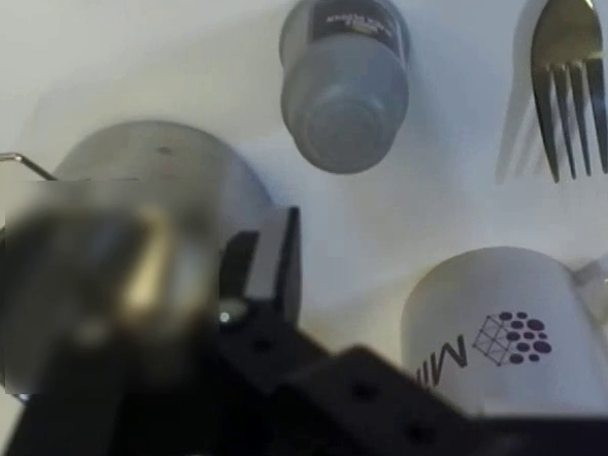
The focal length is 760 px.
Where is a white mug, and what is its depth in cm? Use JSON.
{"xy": [516, 335], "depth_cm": 23.2}
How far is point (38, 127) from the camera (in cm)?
27.2
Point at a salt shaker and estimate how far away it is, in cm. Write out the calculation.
Location: (344, 72)
Opposite edges: (282, 78), (408, 78)
Size in the image = 408 - 282 = 126 px
Physical size ≈ 3.4 cm
Distance from the camera = focal length · physical size / size in the image = 760 · 3.4 / 126 = 20.5 cm
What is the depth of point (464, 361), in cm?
22.6
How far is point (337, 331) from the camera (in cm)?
30.9
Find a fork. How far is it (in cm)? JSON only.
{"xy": [569, 26], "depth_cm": 24.8}
